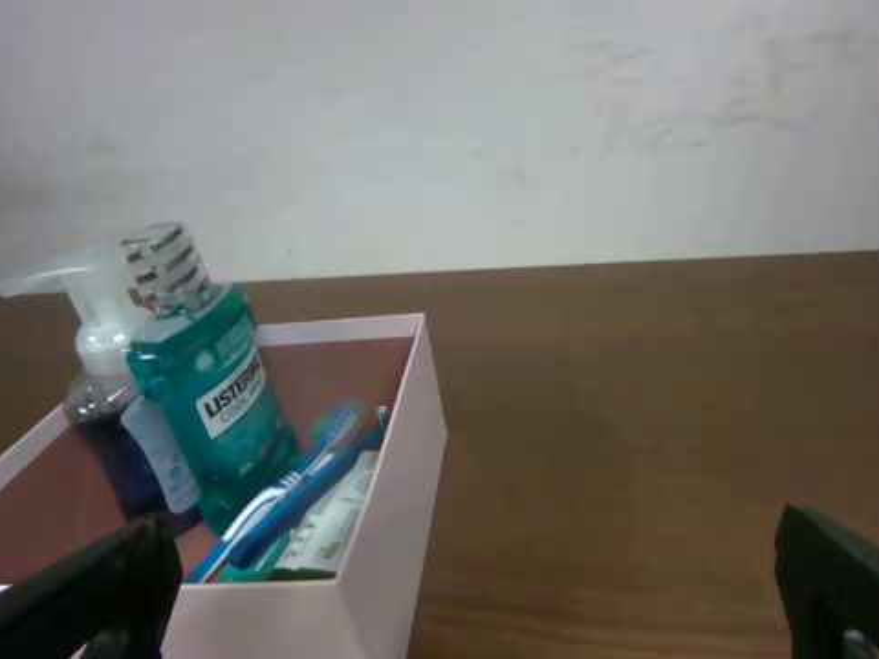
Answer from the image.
The bottle at x=196, y=363 — how far ahead of the fingertips along the approach axis, in centimeters? Digits only. Answer: 18.8
How far should you strafe to line up with the bottle at x=196, y=363, in centimeters? Digits only. Count right as positive. Answer: -13.3
